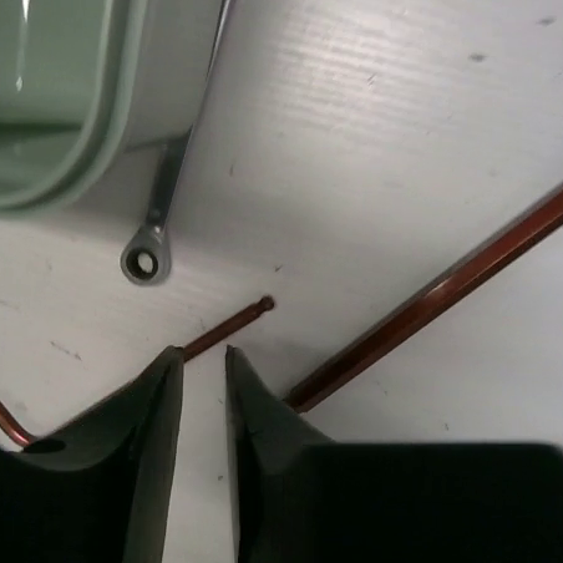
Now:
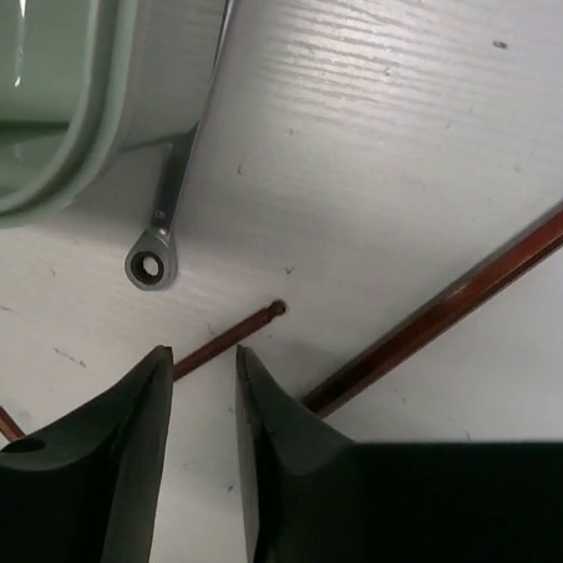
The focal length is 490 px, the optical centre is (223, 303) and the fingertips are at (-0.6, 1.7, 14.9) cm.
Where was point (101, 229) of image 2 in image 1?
[98, 226]
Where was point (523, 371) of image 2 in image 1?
[498, 368]
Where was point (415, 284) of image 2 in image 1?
[395, 282]
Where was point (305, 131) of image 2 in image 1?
[294, 135]
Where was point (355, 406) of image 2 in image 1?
[338, 399]
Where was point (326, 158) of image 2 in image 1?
[314, 161]
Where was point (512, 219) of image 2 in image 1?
[487, 221]
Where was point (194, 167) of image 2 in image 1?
[187, 167]
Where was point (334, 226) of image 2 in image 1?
[321, 225]
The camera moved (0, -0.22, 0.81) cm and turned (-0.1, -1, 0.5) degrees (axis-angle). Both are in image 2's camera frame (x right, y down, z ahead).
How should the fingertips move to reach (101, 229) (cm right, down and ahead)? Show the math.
In image 1: (98, 226)
Lens distortion: small
With the camera's turn undone = (98, 226) rotated by (0.1, 1, -0.5) degrees = (106, 227)
Shift in x = 106 - 101 = 5 px, too small to triangulate
Depth by eye ≈ 19.1 cm
Right of the camera = (x - centre x) · depth / focal length = (101 - 223) · 19.1 / 490 = -4.8 cm
Down from the camera = (y - centre y) · depth / focal length = (229 - 303) · 19.1 / 490 = -2.9 cm
From the fingertips = (right, down, depth) - fingertips = (-4.8, -2.9, 19.1) - (-0.6, 1.7, 14.9) = (-4.2, -4.6, 4.2) cm
Would closing now pinch that exact spot? no
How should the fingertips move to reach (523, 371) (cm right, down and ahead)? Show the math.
In image 1: (498, 368)
Lens distortion: small, but the parallax is too slight for a reliable depth
Depth by eye ≈ 17.9 cm
Right of the camera = (x - centre x) · depth / focal length = (523 - 223) · 17.9 / 490 = 11.0 cm
Down from the camera = (y - centre y) · depth / focal length = (371 - 303) · 17.9 / 490 = 2.5 cm
From the fingertips = (right, down, depth) - fingertips = (11.0, 2.5, 17.9) - (-0.6, 1.7, 14.9) = (11.6, 0.8, 3.0) cm
Would closing now pinch that exact spot? no
